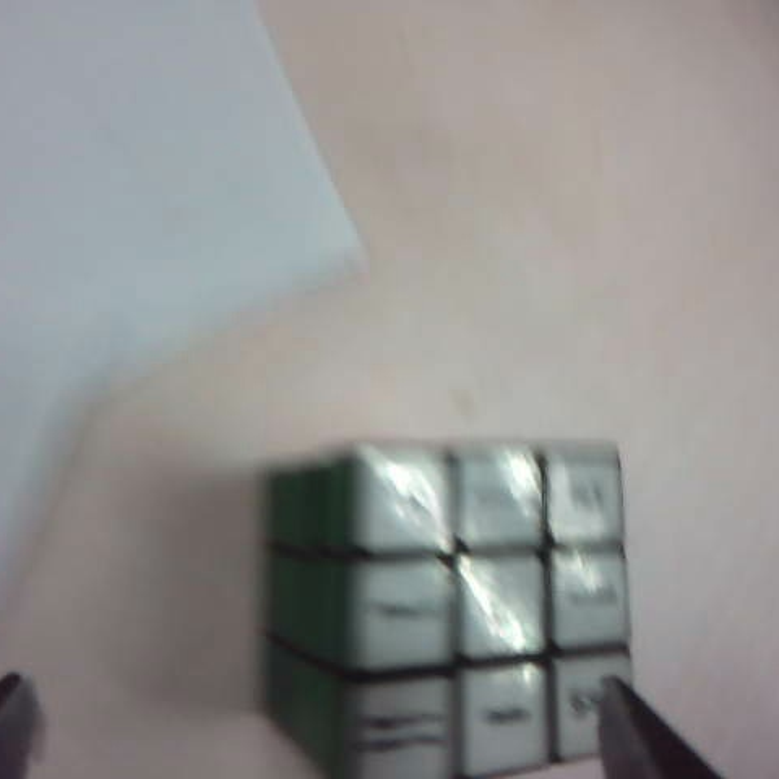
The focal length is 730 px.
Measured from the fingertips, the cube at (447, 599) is 1.5 inches away.
